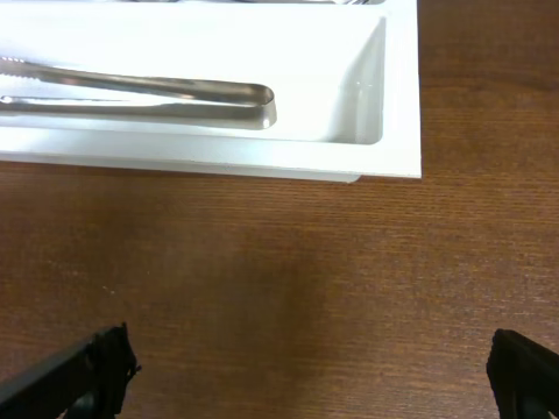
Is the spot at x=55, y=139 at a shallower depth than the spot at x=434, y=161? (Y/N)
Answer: Y
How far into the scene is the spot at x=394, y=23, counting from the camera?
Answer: 19.7 centimeters
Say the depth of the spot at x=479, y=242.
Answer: 19.5 centimeters
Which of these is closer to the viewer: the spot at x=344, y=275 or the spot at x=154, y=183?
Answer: the spot at x=344, y=275
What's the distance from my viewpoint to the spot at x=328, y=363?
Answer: 17.9 centimeters
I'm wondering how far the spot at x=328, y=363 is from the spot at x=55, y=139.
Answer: 17.1 centimeters
